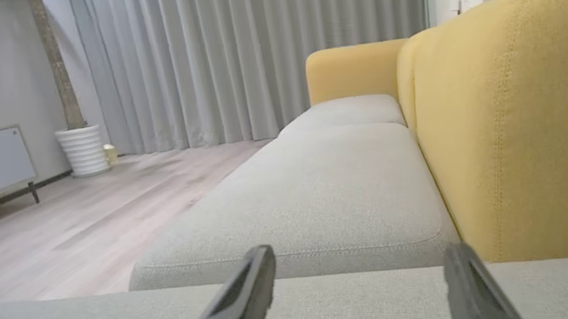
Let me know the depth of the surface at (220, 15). 387.9 cm
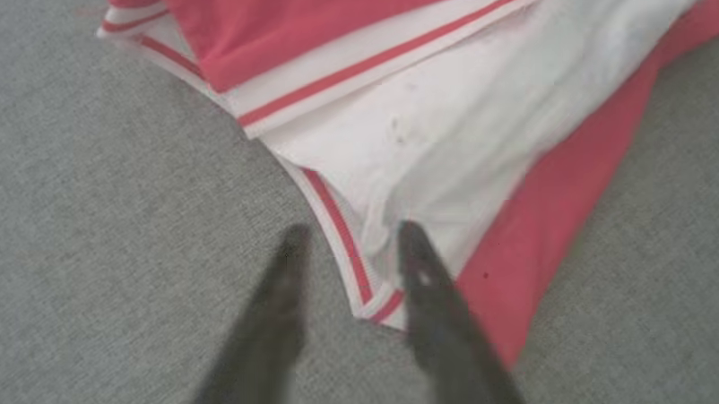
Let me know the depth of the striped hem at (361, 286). 14.0 cm
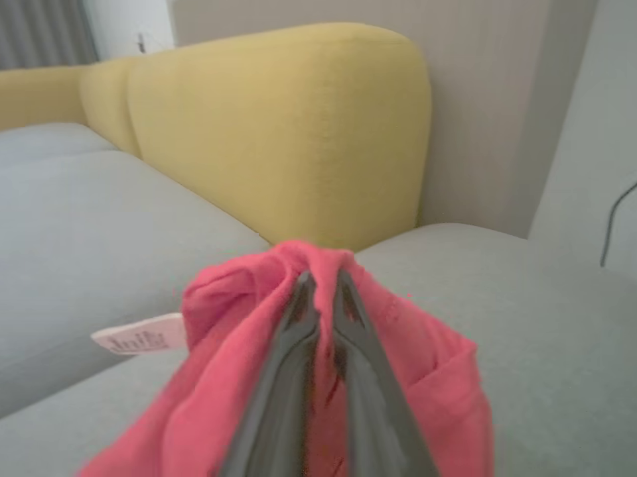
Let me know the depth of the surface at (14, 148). 136.6 cm
